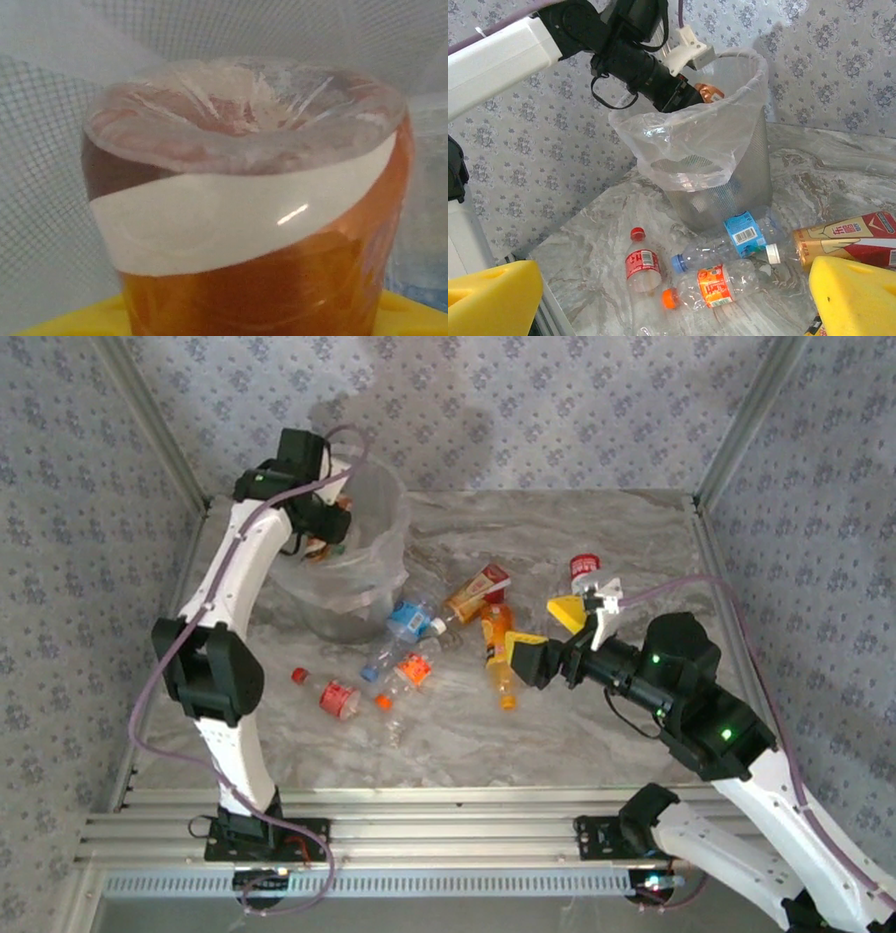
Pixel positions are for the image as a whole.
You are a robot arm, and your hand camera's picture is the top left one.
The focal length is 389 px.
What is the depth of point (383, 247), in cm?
6.6
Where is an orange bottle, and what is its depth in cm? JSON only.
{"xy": [256, 254], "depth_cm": 5.3}
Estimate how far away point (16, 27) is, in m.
0.111
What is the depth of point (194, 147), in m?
0.061
